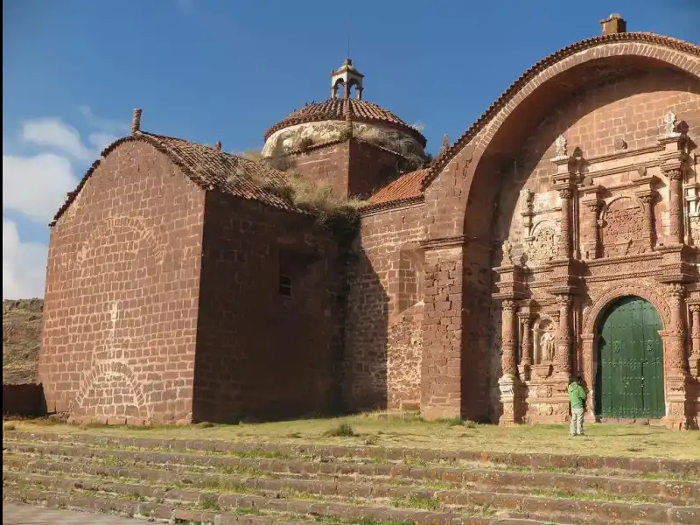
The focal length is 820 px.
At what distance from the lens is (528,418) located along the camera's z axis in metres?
16.3

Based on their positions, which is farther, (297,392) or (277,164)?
(277,164)

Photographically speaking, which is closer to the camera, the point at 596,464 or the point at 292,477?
the point at 596,464

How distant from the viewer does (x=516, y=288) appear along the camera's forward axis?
16.8 metres

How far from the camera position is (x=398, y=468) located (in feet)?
34.0

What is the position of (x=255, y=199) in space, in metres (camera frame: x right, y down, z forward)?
(-2.17, -1.45, 18.68)

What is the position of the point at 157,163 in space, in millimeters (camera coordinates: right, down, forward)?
(-4550, -2353, 19343)

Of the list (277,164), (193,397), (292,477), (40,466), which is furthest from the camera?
(277,164)

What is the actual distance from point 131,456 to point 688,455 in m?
8.28

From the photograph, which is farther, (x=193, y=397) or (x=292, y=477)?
(x=193, y=397)

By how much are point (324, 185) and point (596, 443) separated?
12001 mm

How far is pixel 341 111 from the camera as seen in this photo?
25.2 m

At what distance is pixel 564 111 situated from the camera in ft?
56.1

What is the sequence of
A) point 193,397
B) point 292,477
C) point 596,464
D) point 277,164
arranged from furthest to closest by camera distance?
point 277,164
point 193,397
point 292,477
point 596,464

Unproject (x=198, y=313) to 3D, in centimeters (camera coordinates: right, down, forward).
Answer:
(-322, 109, 1731)

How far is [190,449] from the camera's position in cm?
1300

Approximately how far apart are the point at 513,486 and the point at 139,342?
11.5 m

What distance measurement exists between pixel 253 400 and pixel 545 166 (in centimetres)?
807

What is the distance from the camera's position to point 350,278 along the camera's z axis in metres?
20.1

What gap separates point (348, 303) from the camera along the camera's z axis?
20.0m

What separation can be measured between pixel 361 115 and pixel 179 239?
8.66 meters

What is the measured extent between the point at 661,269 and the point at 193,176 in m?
9.98

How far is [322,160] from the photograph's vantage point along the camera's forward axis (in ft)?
75.6
